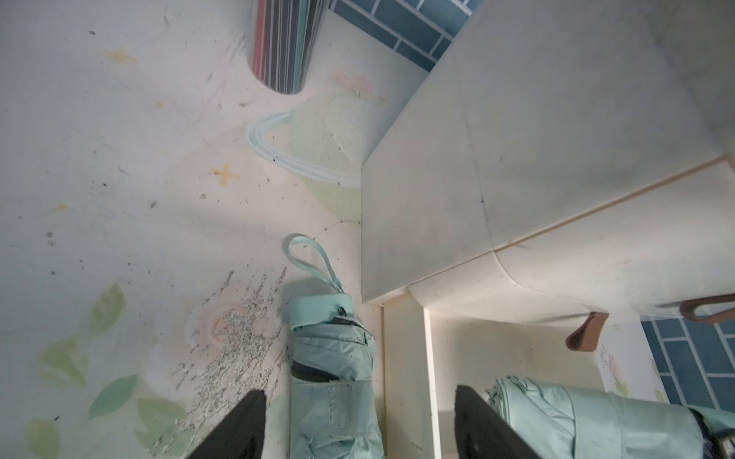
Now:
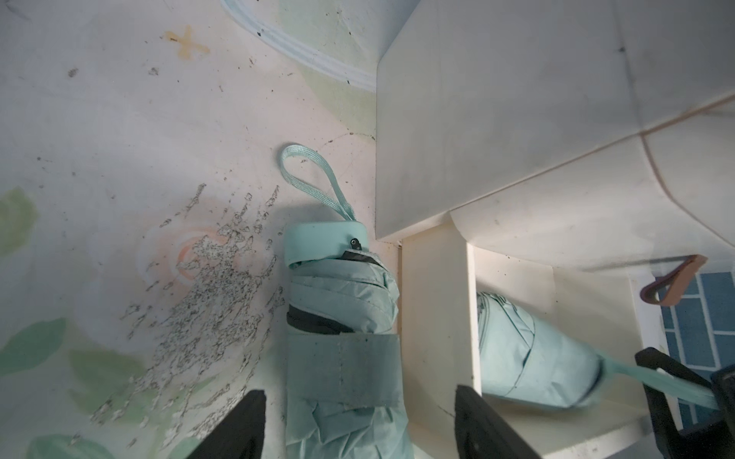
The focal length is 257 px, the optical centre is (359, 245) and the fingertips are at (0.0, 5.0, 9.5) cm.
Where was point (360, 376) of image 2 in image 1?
[343, 413]
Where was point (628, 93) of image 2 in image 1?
[486, 226]
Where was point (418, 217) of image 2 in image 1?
[390, 287]
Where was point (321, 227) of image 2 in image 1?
[316, 298]
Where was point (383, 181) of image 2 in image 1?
[366, 257]
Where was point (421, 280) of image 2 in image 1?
[397, 336]
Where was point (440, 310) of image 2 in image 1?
[410, 361]
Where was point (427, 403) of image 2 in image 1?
[402, 440]
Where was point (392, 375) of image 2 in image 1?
[366, 412]
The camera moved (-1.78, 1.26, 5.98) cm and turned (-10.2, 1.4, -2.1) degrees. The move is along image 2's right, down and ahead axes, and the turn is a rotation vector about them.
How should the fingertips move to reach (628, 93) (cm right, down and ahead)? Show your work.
Match in image 1: (486, 226)
Lens distortion: small
Without the rotation = (486, 226) rotated by (10.2, -1.4, 2.1) degrees = (483, 184)
Disparity in x = 483 - 628 = -145 px
Pixels from centre = 483 - 359 = 124 px
Depth = (focal length × move right - pixels from centre × move ahead) / disparity = (257 × (-1.78) - 124 × 5.98) / (-145) = (-457.46 - 741.52) / (-145) = -1198.98 / (-145) = 8.3 cm
Right of the camera ≈ 8.6 cm
Down from the camera ≈ -4.6 cm
Offset = (right, down, depth) - fingertips = (8.6, -4.6, 8.3) - (0.0, 5.0, 9.5) = (8.6, -9.6, -1.2) cm
Is that point where the fingertips would close? no
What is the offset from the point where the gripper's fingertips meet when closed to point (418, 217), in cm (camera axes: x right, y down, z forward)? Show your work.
Match in image 1: (390, 287)
Lens distortion: small
Without the rotation = (390, 287) rotated by (10.2, -1.4, 2.1) degrees = (383, 242)
Disparity in x = 383 - 418 = -35 px
Pixels from centre = 383 - 359 = 24 px
Depth = (focal length × move right - pixels from centre × move ahead) / disparity = (257 × (-1.78) - 24 × 5.98) / (-35) = (-457.46 - 143.52) / (-35) = -600.98 / (-35) = 17.2 cm
Right of the camera = (x - centre x) × depth / focal length = (418 - 359) × 17.2 / 257 = 3.9 cm
Down from the camera = (y - centre y) × depth / focal length = (217 - 245) × 17.2 / 257 = -1.9 cm
Offset = (right, down, depth) - fingertips = (3.9, -1.9, 17.2) - (0.0, 5.0, 9.5) = (3.9, -6.9, 7.7) cm
Is that point where the fingertips would close? no
